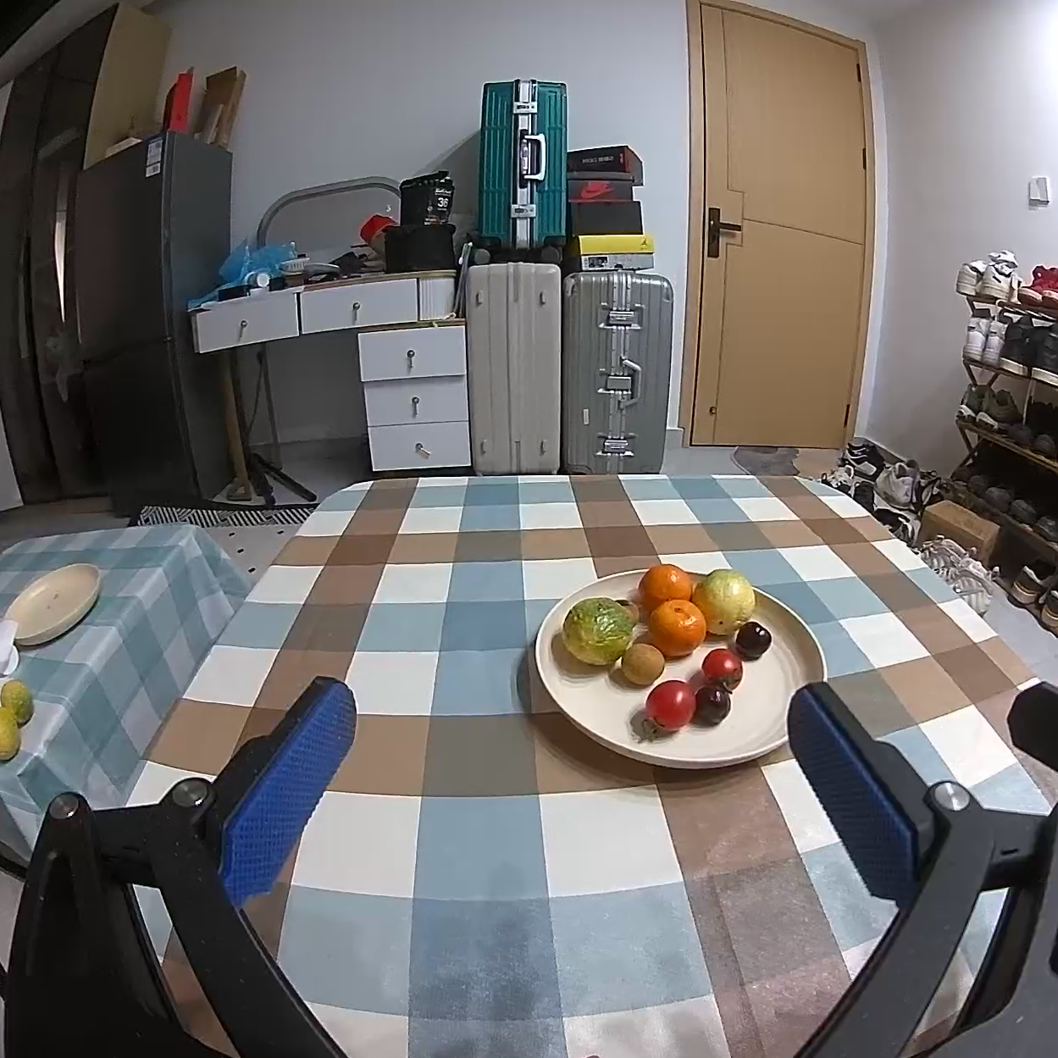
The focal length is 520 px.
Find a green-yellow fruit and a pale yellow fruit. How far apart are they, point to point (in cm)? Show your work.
Green-yellow fruit: at (598, 630), depth ≈ 37.5 cm
Pale yellow fruit: at (726, 601), depth ≈ 41.1 cm
Offset in the image plane ≈ 10.8 cm
Depth offset = 41.1 − 37.5 = 3.6 cm
Distance = √(offset in the image plane² + depth offset²) = √(10.8² + 3.6²) = 11.4 cm
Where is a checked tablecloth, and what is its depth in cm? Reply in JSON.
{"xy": [498, 847], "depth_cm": 25.4}
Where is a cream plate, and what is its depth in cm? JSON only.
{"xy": [765, 699], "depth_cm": 35.9}
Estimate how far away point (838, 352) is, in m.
2.50
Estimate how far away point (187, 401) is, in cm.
165.0
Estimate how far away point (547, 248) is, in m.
1.93
